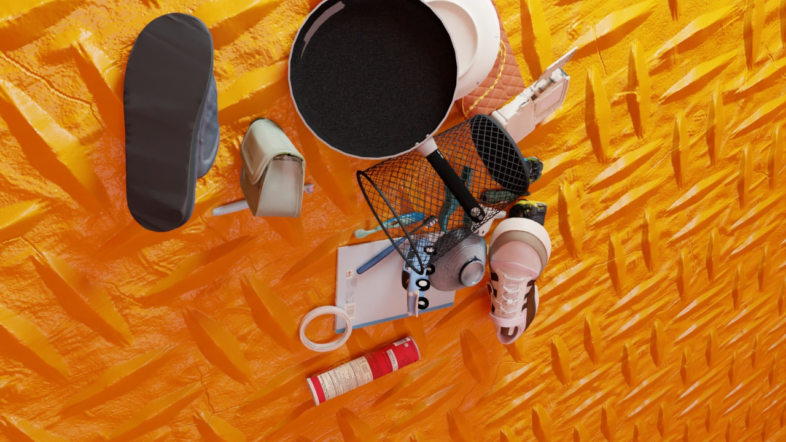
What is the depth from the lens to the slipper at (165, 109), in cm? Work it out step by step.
Edge pixels: (167, 13), (174, 229)
Physical size parallel to the image plane ≈ 27.4 cm
Apparent size = √((174 − 167)² + (229 − 13)²) = 216 px
Focal length ≈ 560 px
Distance = focal length × physical size ÷ apparent size = 560 × 27.4 ÷ 216 = 71.0 cm
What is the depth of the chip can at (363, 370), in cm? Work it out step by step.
Edge pixels: (311, 392), (417, 345)
Physical size parallel to the image plane ≈ 22.1 cm
Apparent size = √((417 − 311)² + (392 − 345)²) = 116 px
Distance = focal length × physical size ÷ apparent size = 560 × 22.1 ÷ 116 = 106.7 cm
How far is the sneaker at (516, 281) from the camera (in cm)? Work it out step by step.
Edge pixels: (531, 219), (502, 344)
Physical size parallel to the image plane ≈ 24.0 cm
Apparent size = √((531 − 502)² + (344 − 219)²) = 128 px
Distance = focal length × physical size ÷ apparent size = 560 × 24.0 ÷ 128 = 105.0 cm
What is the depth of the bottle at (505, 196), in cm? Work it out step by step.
Edge pixels: (481, 196), (530, 194)
Physical size parallel to the image plane ≈ 9.1 cm
Apparent size = √((530 − 481)² + (196 − 194)²) = 49 px
Distance = focal length × physical size ÷ apparent size = 560 × 9.1 ÷ 49 = 104.0 cm
